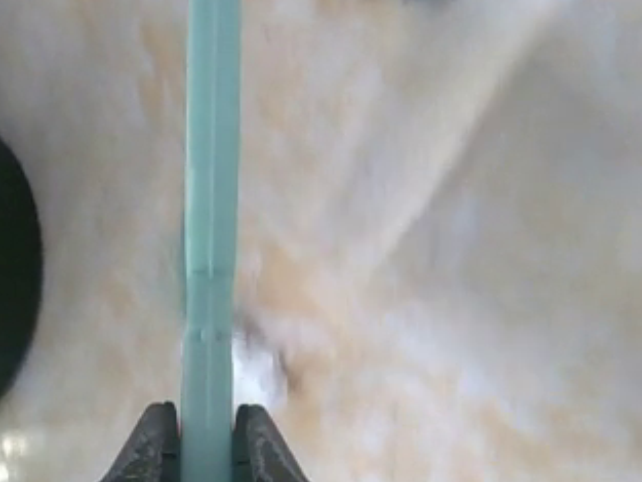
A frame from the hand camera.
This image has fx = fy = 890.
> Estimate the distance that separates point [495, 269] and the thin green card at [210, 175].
162 mm
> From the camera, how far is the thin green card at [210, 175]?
161 mm
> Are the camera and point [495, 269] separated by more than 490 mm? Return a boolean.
False
